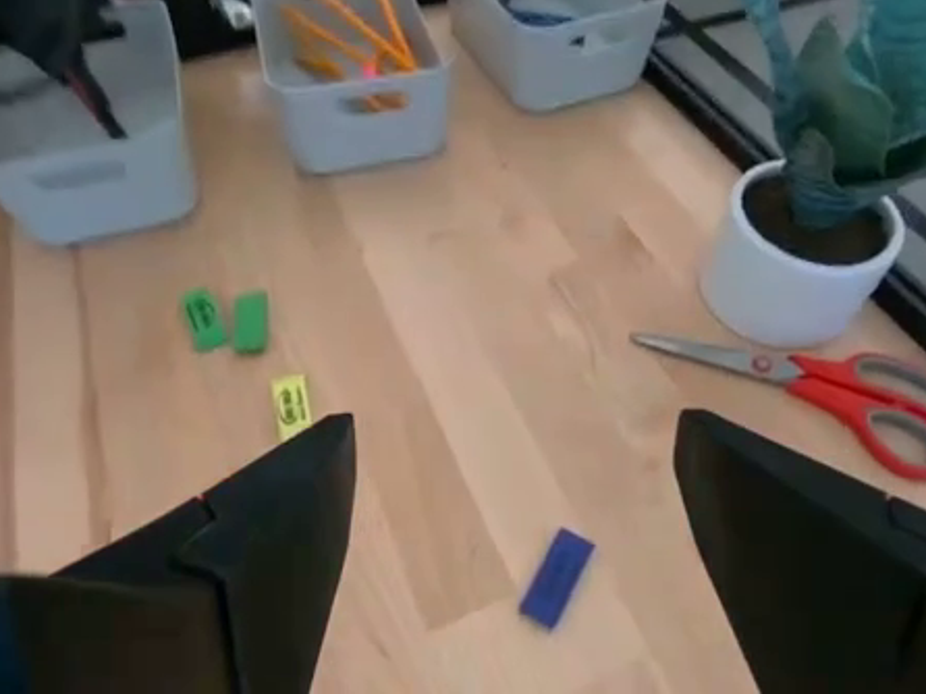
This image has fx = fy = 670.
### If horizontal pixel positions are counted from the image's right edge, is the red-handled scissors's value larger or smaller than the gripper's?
smaller

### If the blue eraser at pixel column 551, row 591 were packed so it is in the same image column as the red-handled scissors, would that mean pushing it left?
no

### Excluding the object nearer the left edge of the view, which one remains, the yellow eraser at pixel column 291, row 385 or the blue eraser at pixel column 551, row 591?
the blue eraser

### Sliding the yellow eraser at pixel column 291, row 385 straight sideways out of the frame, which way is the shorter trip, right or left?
left

